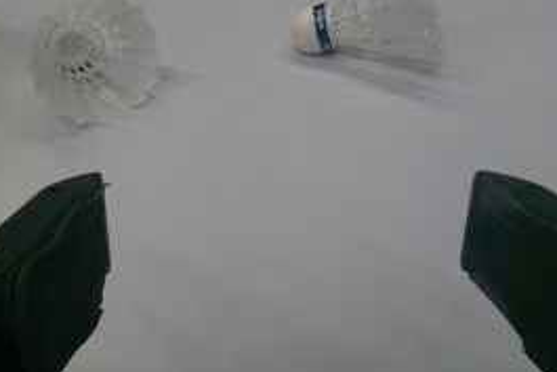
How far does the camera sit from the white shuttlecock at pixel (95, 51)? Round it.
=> Close to 9 in.
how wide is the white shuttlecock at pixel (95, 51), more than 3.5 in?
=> Nope.
